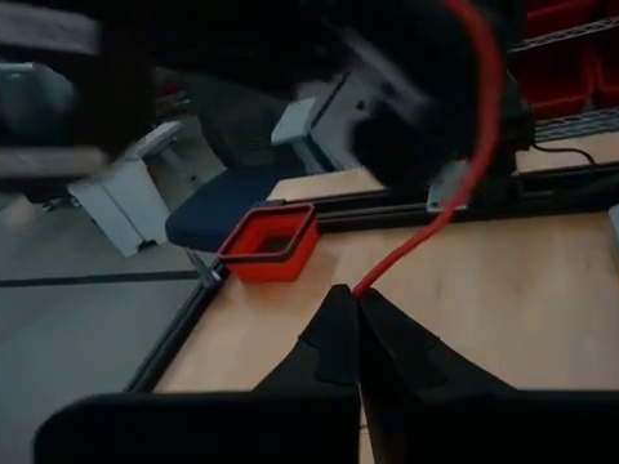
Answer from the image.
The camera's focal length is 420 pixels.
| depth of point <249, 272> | 0.558 meters |
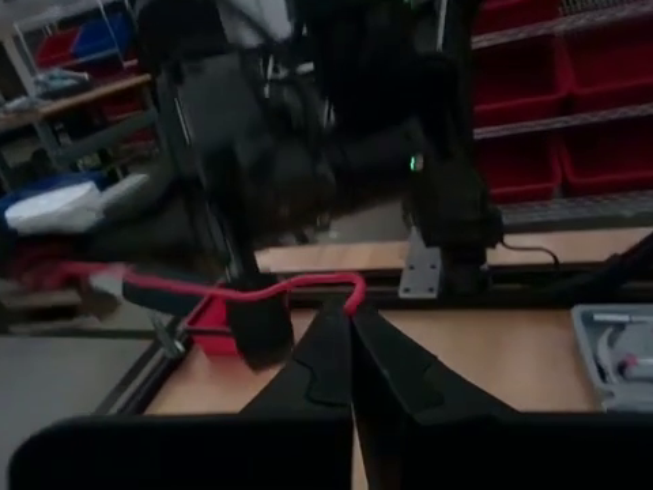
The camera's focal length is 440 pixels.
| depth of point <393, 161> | 0.241 meters |
